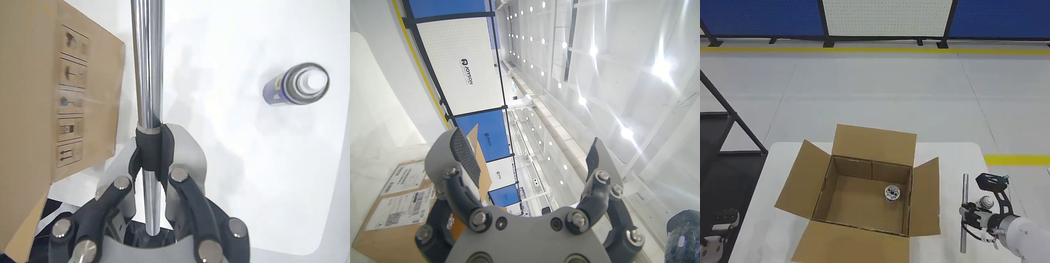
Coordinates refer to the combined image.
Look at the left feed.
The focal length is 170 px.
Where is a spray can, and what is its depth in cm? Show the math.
Location: (294, 84)
Endpoints: (289, 68), (302, 105)
Span in pixels = √((302 − 289)² + (105 − 68)²) = 39 px
Real span ≈ 4.3 cm
Depth = focal length × real span ÷ span in pixels = 170 × 4.3 ÷ 39 = 18.7 cm
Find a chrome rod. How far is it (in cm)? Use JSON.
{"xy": [145, 49], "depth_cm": 8.3}
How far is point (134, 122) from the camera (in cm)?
35.7
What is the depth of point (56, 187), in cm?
46.3
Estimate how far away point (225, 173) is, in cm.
30.7
